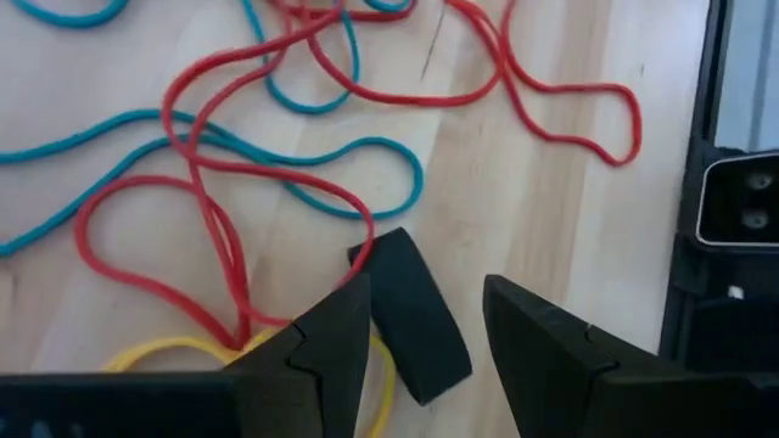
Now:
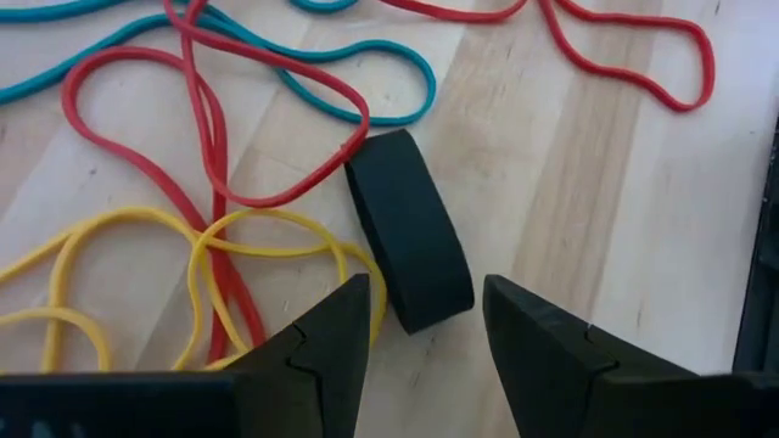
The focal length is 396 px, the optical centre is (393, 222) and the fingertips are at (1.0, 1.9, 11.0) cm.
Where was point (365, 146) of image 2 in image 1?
[371, 251]
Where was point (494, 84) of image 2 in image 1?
[470, 162]
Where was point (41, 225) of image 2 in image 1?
[74, 367]
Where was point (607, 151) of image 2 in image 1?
[563, 210]
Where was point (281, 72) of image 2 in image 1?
[285, 182]
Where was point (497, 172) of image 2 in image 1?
[477, 242]
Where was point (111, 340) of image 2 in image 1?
out of view
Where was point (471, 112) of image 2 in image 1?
[453, 191]
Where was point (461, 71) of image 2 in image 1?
[442, 153]
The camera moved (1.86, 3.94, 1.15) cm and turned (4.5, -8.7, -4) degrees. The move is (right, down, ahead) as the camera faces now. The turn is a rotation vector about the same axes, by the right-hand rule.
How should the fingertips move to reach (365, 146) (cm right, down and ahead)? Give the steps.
Same point in image 1: (371, 251)
Lens distortion: small
Without the rotation = (371, 251) rotated by (-4.5, 8.7, 4) degrees = (428, 283)
Shift in y = 283 - 146 = 137 px
Pixels from centre = 283 - 222 = 61 px
Depth = (focal length * move down - pixels from centre * move ahead) / shift = (396 * 3.94 - 61 * 1.15) / 137 = (1560.24 - 70.15) / 137 = 1490.09 / 137 = 10.9 cm
Right of the camera = (x - centre x) * depth / focal length = (365 - 393) * 10.9 / 396 = -0.8 cm
Down from the camera = (y - centre y) * depth / focal length = (146 - 222) * 10.9 / 396 = -2.1 cm
Offset = (right, down, depth) - fingertips = (-0.8, -2.1, 10.9) - (1.0, 1.9, 11.0) = (-1.8, -4.0, -0.1) cm
Between the fingers? no
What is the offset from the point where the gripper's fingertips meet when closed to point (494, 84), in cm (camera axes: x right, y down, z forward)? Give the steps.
Same point in image 1: (470, 162)
Lens distortion: small
Without the rotation = (470, 162) rotated by (-4.5, 8.7, 4) degrees = (537, 199)
Shift in y = 199 - 84 = 115 px
Pixels from centre = 199 - 222 = -23 px
Depth = (focal length * move down - pixels from centre * move ahead) / shift = (396 * 3.94 - (-23) * 1.15) / 115 = (1560.24 - (-26.45)) / 115 = 1586.69 / 115 = 13.8 cm
Right of the camera = (x - centre x) * depth / focal length = (494 - 393) * 13.8 / 396 = 3.5 cm
Down from the camera = (y - centre y) * depth / focal length = (84 - 222) * 13.8 / 396 = -4.8 cm
Offset = (right, down, depth) - fingertips = (3.5, -4.8, 13.8) - (1.0, 1.9, 11.0) = (2.5, -6.7, 2.8) cm
Between the fingers? no
